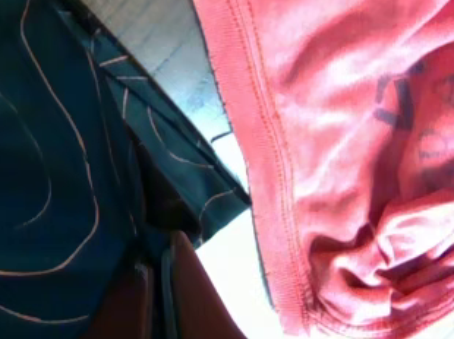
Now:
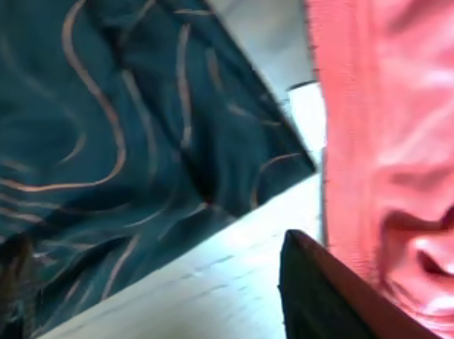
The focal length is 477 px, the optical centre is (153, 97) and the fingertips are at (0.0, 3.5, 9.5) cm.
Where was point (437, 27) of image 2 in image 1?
[316, 79]
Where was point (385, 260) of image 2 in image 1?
[315, 281]
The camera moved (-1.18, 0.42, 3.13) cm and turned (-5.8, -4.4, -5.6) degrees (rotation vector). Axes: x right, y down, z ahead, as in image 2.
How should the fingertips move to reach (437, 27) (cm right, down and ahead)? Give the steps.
Same point in image 1: (316, 79)
Lens distortion: small
Without the rotation = (316, 79) rotated by (5.8, 4.4, 5.6) degrees = (363, 48)
Parallax in x = 363 - 437 = -74 px
Pixels from centre = 363 - 153 = 210 px
Depth = (focal length * move right - pixels from centre * move ahead) / parallax = (477 * (-1.18) - 210 * 3.13) / (-74) = (-562.86 - 657.3) / (-74) = -1220.16 / (-74) = 16.5 cm
Right of the camera = (x - centre x) * depth / focal length = (437 - 153) * 16.5 / 477 = 9.8 cm
Down from the camera = (y - centre y) * depth / focal length = (27 - 97) * 16.5 / 477 = -2.4 cm
From the fingertips = (right, down, depth) - fingertips = (9.8, -2.4, 16.5) - (0.0, 3.5, 9.5) = (9.8, -5.9, 7.0) cm
Between the fingers? no
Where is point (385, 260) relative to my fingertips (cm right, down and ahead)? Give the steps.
Same point in image 1: (315, 281)
Lens distortion: small
Without the rotation = (315, 281) rotated by (5.8, 4.4, 5.6) degrees = (334, 248)
Parallax in x = 334 - 385 = -51 px
Pixels from centre = 334 - 153 = 181 px
Depth = (focal length * move right - pixels from centre * move ahead) / parallax = (477 * (-1.18) - 181 * 3.13) / (-51) = (-562.86 - 566.53) / (-51) = -1129.39 / (-51) = 22.1 cm
Right of the camera: about 10.9 cm
Down from the camera: about 7.7 cm
From the fingertips = (right, down, depth) - fingertips = (10.9, 7.7, 22.1) - (0.0, 3.5, 9.5) = (10.9, 4.2, 12.6) cm
Between the fingers? no
